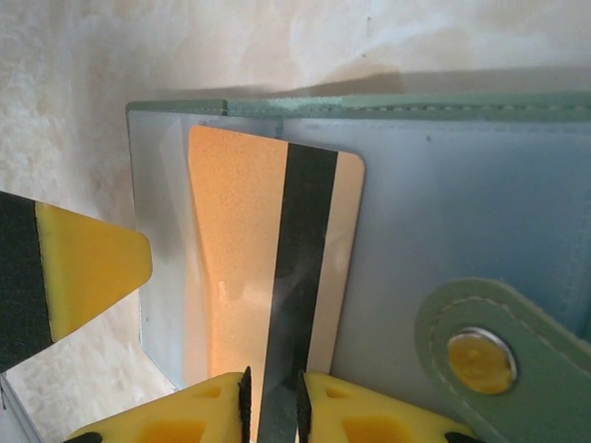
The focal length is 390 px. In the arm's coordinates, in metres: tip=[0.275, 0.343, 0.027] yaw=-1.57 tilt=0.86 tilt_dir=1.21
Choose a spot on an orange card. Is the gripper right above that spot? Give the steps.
Orange card: pixel (242, 259)
Where the gripper would land: (281, 388)
Error right in the image: about -0.014 m
Error up in the image: about 0.030 m
Image right, in the arm's axes = (cos(yaw), sin(yaw)) = (cos(-1.57), sin(-1.57)) = (0.001, -1.000)
Image up, in the arm's axes = (-sin(yaw), cos(yaw)) = (1.000, 0.001)
Move = error right * image right + error up * image up = -0.014 * (0.001, -1.000) + 0.030 * (1.000, 0.001) = (0.030, 0.014) m
Target = tip + move = (0.275, 0.343) + (0.030, 0.014) = (0.305, 0.357) m
Distance to move = sqrt(0.030^2 + 0.014^2) = 0.033 m
Lined up (within 0.02 m)? 0.033 >= 0.02, so no
